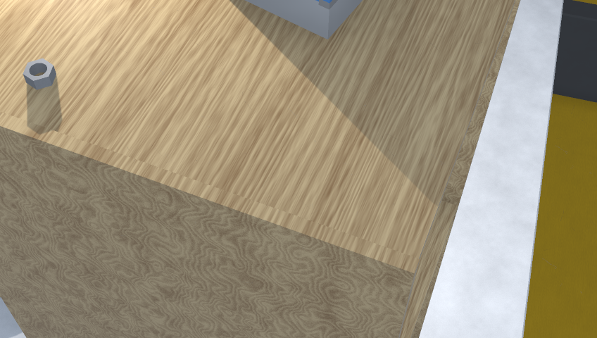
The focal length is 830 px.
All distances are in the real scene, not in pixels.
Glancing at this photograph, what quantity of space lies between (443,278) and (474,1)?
22.48 inches

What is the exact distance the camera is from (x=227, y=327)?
18.48 inches

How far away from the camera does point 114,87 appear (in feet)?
1.31

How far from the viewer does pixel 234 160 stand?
0.38 meters

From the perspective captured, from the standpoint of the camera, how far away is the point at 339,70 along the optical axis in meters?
0.41

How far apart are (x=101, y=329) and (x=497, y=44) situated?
1.061ft

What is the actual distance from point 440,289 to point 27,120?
2.148ft

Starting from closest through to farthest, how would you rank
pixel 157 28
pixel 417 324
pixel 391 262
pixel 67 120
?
1. pixel 391 262
2. pixel 67 120
3. pixel 157 28
4. pixel 417 324

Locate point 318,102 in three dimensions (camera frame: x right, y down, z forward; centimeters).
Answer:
(1.0, -3.2, 39.6)

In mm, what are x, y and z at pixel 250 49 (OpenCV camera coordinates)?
(-24, -60, 416)

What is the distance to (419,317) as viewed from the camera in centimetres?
86.3

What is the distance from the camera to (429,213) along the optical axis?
360 mm

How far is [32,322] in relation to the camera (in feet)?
2.01

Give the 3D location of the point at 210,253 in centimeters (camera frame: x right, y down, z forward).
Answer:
(-4.3, 4.1, 40.3)

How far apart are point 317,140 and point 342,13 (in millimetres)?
77

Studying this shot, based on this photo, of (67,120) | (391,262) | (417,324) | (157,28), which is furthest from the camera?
(417,324)

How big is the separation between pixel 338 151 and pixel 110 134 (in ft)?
0.35

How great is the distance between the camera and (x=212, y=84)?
0.40 metres

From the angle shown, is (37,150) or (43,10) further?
(43,10)

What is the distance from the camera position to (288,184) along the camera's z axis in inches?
14.49

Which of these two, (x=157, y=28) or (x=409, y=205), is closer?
(x=409, y=205)

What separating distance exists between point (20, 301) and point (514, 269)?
59.1 cm

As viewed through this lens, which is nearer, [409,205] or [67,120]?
[409,205]
